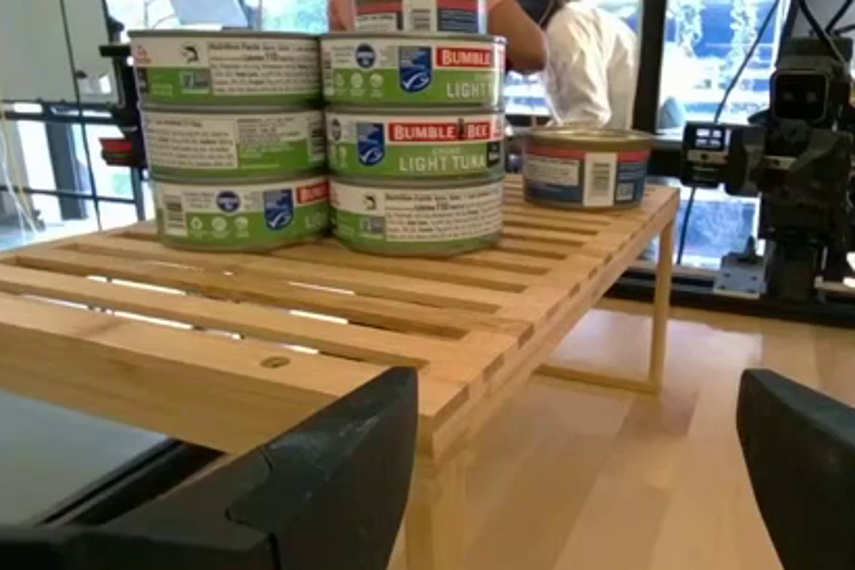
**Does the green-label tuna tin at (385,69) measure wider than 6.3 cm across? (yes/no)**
no

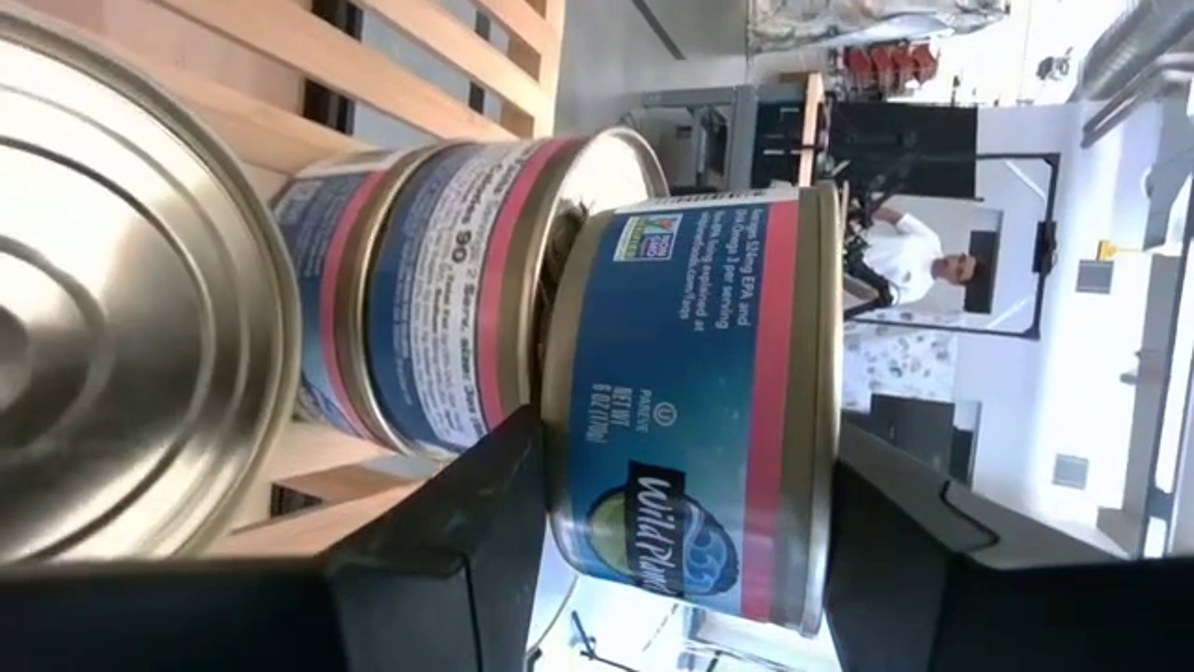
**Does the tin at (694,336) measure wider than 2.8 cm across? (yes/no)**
yes

